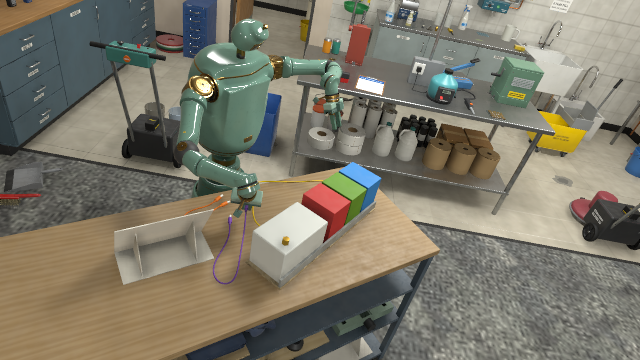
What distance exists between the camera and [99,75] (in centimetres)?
380.6

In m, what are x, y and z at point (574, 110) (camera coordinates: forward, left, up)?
(4.544, -2.820, 0.770)

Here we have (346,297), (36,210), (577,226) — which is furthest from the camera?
(577,226)

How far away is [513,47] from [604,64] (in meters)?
1.442

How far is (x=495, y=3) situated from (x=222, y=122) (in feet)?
13.105

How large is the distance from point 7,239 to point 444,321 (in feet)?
7.322

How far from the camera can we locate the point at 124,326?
1203mm

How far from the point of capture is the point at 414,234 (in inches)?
69.77

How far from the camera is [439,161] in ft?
11.078

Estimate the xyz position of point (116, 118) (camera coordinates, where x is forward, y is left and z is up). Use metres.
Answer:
(3.609, 1.790, 0.541)

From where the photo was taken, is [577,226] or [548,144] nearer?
[577,226]

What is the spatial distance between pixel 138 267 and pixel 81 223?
12.14 inches

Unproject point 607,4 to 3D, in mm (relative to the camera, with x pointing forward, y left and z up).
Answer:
(4662, -3268, 1995)

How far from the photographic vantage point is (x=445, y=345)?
7.770 ft

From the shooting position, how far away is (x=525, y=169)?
4.246 metres

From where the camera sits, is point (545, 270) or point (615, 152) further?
point (615, 152)

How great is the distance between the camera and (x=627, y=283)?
10.176 ft

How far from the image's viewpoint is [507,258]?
3.077 meters

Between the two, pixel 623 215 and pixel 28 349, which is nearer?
pixel 28 349

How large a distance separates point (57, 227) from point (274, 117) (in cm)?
208.2

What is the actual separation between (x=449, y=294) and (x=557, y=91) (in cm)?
324.8

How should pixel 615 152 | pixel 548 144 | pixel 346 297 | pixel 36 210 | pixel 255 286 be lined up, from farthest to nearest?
pixel 615 152 → pixel 548 144 → pixel 36 210 → pixel 346 297 → pixel 255 286

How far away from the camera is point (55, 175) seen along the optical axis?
114.02 inches
